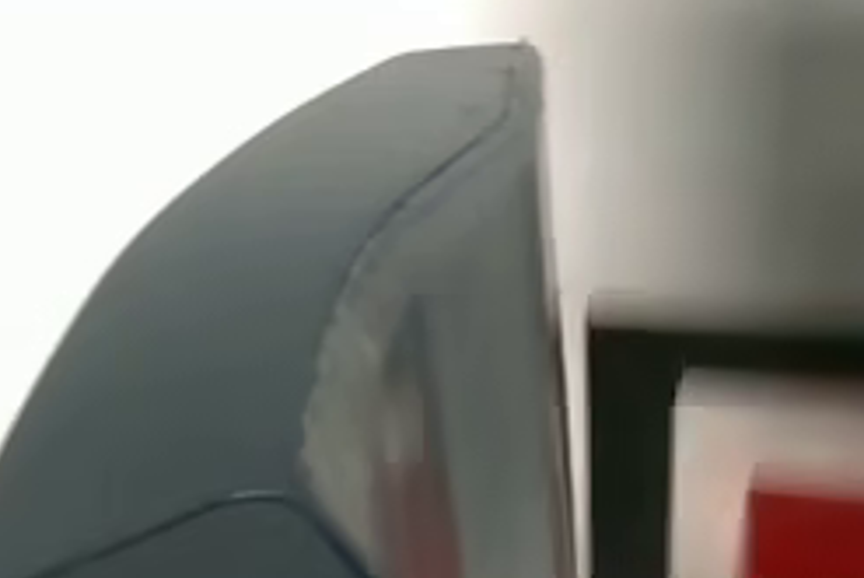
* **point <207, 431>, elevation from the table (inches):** 6
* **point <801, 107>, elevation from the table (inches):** 0
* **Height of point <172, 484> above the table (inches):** 6
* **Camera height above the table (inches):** 9
